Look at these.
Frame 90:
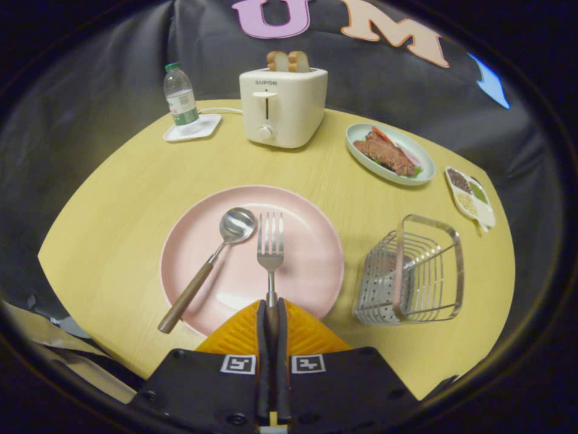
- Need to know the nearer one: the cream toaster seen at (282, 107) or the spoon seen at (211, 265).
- The spoon.
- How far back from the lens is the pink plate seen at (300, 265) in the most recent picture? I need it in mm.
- 220mm.
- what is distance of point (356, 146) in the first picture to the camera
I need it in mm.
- 339mm.
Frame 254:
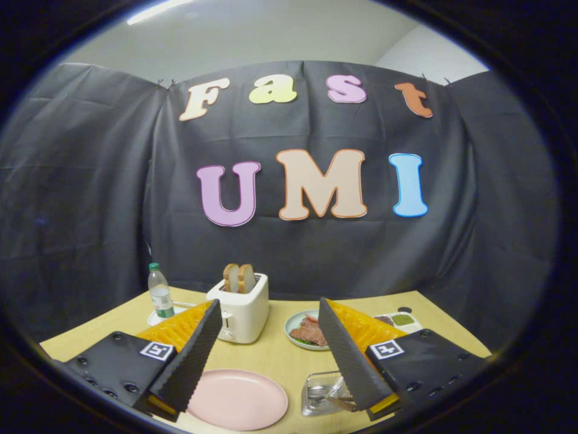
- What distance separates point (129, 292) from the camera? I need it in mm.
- 698mm.
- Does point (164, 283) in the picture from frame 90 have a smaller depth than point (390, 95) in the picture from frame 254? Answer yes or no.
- Yes.
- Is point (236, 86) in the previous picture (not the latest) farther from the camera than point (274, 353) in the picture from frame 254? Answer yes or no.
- Yes.
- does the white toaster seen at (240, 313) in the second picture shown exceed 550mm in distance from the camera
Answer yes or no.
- No.
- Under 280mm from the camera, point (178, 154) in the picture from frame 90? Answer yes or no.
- No.
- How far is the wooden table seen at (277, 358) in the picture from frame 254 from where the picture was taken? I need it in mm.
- 350mm.
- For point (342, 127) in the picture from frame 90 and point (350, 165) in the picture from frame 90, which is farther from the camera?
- Point (342, 127) in the picture from frame 90.
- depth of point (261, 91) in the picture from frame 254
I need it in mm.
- 747mm.
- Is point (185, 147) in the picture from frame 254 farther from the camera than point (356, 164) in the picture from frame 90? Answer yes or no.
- Yes.
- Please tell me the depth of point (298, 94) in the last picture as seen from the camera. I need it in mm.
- 730mm.
